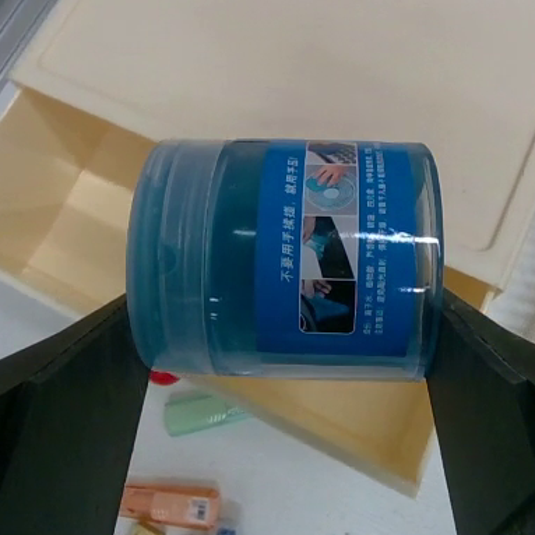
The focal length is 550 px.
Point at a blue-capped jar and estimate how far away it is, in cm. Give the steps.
Location: (287, 259)
Edge pixels: (127, 256), (441, 261)
Span in pixels = √((441 − 127)² + (261 − 256)²) = 314 px
True span ≈ 6.9 cm
Distance from the camera = focal length × true span ÷ span in pixels = 550 × 6.9 ÷ 314 = 12.1 cm
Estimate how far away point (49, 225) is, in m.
0.298
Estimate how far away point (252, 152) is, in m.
0.135
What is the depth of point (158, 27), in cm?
24.4
